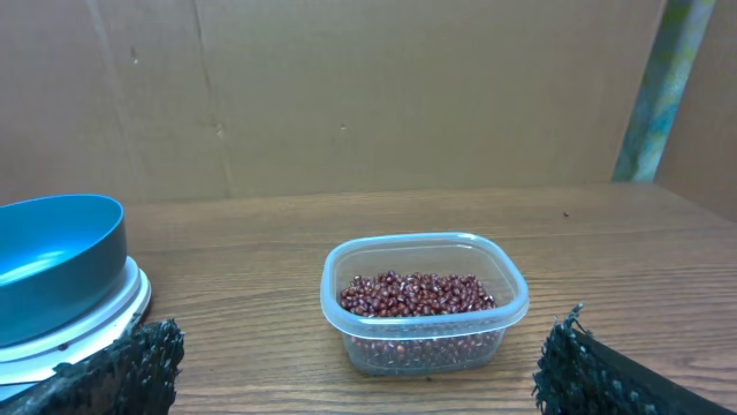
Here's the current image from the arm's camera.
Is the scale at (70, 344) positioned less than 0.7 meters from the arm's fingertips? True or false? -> True.
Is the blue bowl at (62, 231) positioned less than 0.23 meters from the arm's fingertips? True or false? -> False.
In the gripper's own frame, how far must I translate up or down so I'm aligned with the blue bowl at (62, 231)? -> Down 0.112 meters.
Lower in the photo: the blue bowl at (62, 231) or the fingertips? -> The fingertips.
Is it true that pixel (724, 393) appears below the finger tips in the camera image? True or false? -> True.
